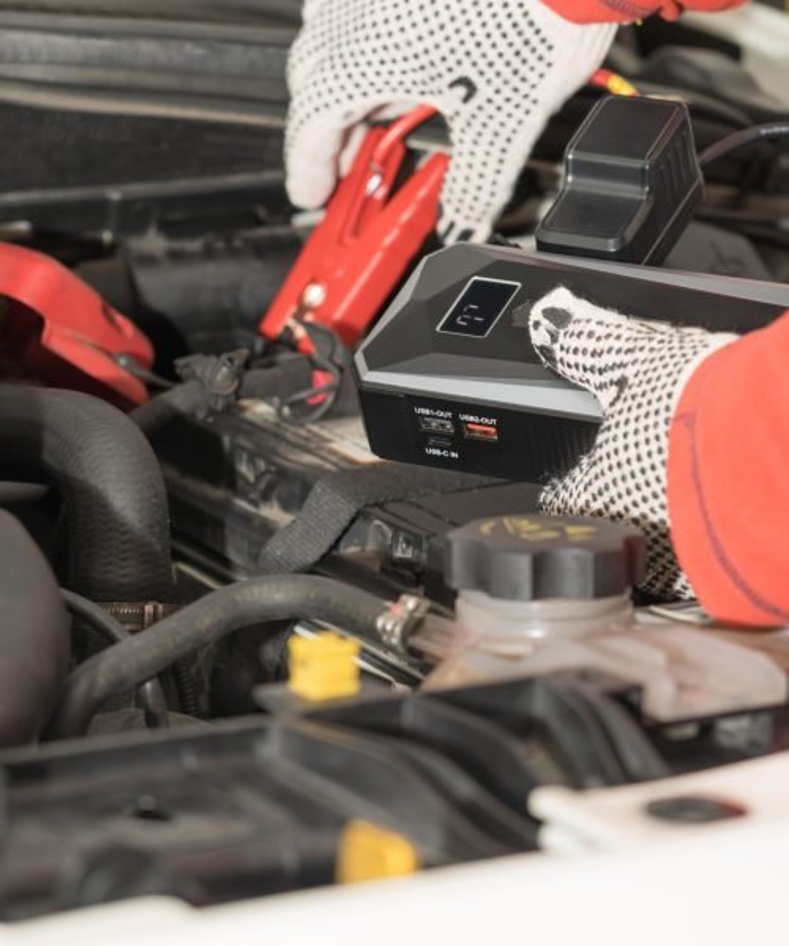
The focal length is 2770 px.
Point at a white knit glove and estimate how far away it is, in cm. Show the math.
Position in the image: (630, 415)
Endpoints: (605, 311), (652, 592)
Size in pixels = √((652 - 605)² + (592 - 311)²) = 285 px
Actual size ≈ 12.2 cm
Depth = focal length · actual size / size in pixels = 2770 · 12.2 / 285 = 118.6 cm
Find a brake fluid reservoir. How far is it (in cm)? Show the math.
Position in the image: (586, 617)
Endpoints: (447, 563), (785, 696)
Size in pixels = √((785 - 447)² + (696 - 563)²) = 363 px
Actual size ≈ 13.6 cm
Depth = focal length · actual size / size in pixels = 2770 · 13.6 / 363 = 103.8 cm
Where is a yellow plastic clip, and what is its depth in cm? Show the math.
Position in the image: (374, 853)
Endpoints: (338, 852), (418, 856)
Size in pixels = √((418 - 338)² + (856 - 852)²) = 80 px
Actual size ≈ 2.6 cm
Depth = focal length · actual size / size in pixels = 2770 · 2.6 / 80 = 90.0 cm
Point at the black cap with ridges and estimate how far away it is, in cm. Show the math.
Position in the image: (545, 557)
Endpoints: (445, 557), (644, 557)
Size in pixels = 644 - 445 = 199 px
Actual size ≈ 7.5 cm
Depth = focal length · actual size / size in pixels = 2770 · 7.5 / 199 = 104.4 cm
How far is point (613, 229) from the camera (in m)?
1.32
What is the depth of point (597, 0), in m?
1.46
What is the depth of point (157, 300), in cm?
162.3
